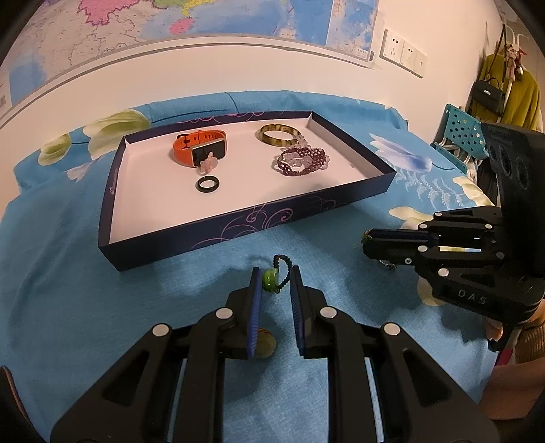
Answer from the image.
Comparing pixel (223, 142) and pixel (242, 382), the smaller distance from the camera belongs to pixel (242, 382).
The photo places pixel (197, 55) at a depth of 242 millimeters.
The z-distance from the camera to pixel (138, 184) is 186 millimeters.
